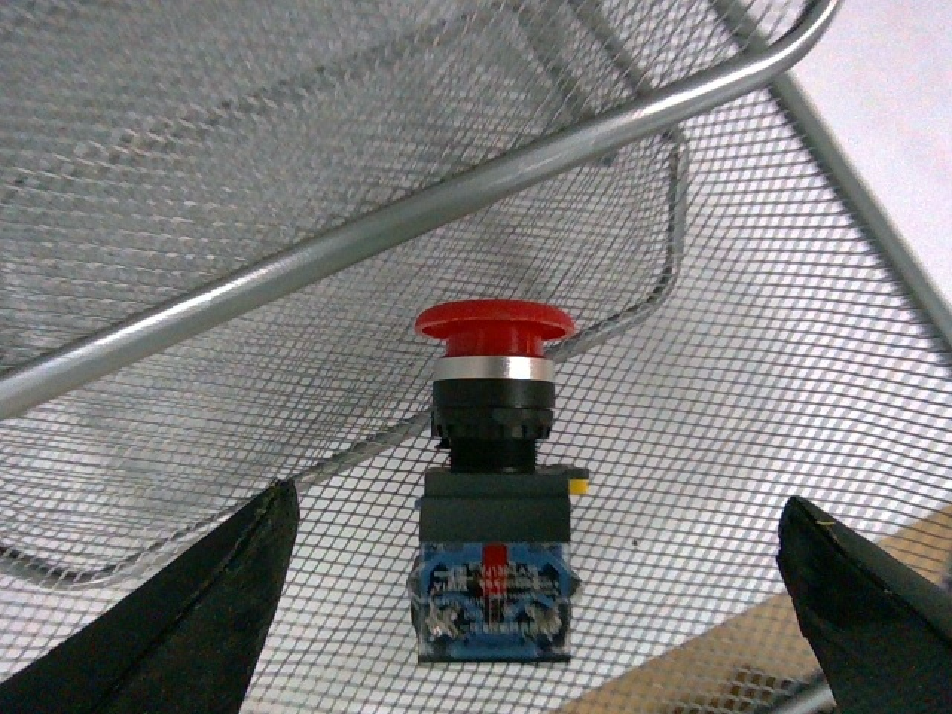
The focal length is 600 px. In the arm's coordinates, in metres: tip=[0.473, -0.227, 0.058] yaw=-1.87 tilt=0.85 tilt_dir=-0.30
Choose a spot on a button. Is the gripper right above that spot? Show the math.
Button: at (490, 505)
Where the gripper would land: (515, 503)
Gap right in the image ≈ -0.005 m
Gap up in the image ≈ -0.001 m
Image right, in the arm's axes = (cos(yaw), sin(yaw)) = (cos(-1.87), sin(-1.87)) = (-0.295, -0.956)
Image up, in the arm's axes = (-sin(yaw), cos(yaw)) = (0.956, -0.295)
Move = gap right × image right + gap up × image up = -0.005 × (-0.295, -0.956) + (-0.001) × (0.956, -0.295) = (0.001, 0.005) m
Target = tip + move = (0.473, -0.227) + (0.001, 0.005) = (0.474, -0.222) m
Length of the move = √(0.001² + 0.005²) = 0.005 m
Lined up (within 0.02 m)? 0.005 < 0.02, so yes
